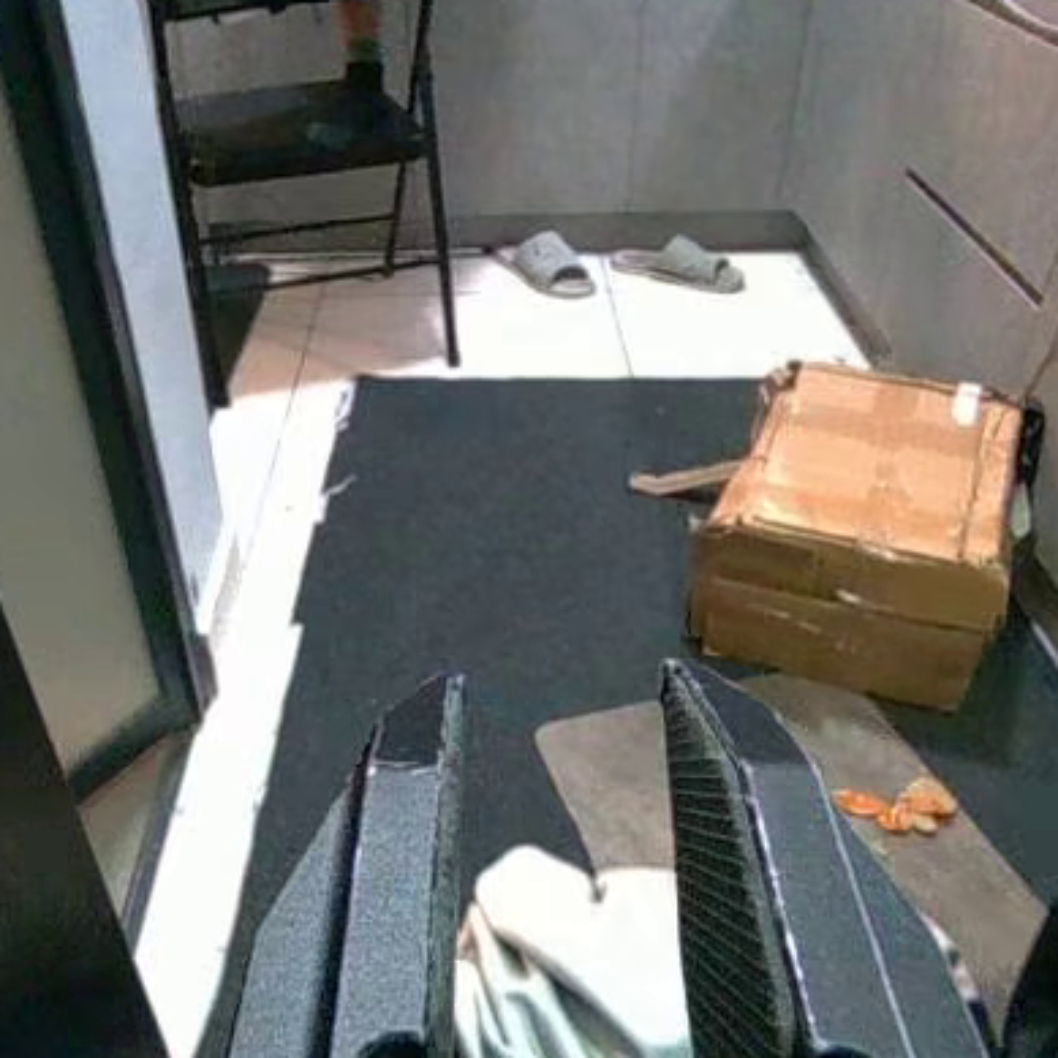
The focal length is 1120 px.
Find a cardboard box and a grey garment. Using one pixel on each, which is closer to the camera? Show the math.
Cardboard box: pixel (863, 529), depth ≈ 109.4 cm
Grey garment: pixel (580, 1032), depth ≈ 36.1 cm
Compare the depths: 36.1 < 109.4
Answer: grey garment
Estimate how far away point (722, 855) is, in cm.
8.4
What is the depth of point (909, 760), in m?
1.11
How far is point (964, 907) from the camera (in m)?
0.97
